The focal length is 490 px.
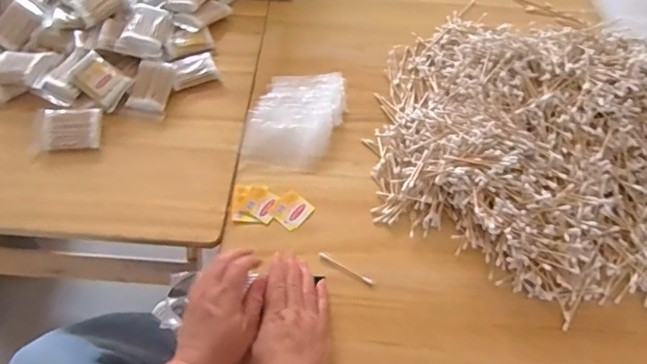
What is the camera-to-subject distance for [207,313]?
1.606 feet

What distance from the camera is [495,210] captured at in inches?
22.96

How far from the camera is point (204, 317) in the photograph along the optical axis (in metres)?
0.490

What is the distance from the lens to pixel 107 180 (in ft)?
2.184

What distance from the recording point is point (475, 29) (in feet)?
2.626

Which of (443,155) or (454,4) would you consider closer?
(443,155)

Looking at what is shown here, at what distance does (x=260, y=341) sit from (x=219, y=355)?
0.044 metres

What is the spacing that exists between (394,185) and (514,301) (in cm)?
20.0

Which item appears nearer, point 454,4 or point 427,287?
point 427,287

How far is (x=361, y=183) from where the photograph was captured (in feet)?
2.176

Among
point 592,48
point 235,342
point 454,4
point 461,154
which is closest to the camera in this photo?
point 235,342

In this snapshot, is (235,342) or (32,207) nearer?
(235,342)

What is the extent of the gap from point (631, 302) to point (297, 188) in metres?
0.422

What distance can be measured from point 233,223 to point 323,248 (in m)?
0.119

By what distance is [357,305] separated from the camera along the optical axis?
576mm

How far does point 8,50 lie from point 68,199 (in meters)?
0.284

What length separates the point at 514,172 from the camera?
61.2 centimetres

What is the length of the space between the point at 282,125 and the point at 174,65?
0.196 meters

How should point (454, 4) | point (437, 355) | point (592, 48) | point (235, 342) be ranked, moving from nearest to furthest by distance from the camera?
point (235, 342) → point (437, 355) → point (592, 48) → point (454, 4)

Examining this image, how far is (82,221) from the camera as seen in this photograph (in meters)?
0.644

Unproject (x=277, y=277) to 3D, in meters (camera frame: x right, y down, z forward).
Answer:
(-0.052, 0.106, 0.549)

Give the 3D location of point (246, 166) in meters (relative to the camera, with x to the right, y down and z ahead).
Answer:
(-0.106, -0.021, 0.675)

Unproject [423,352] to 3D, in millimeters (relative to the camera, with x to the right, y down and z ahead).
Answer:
(110, 187, 543)
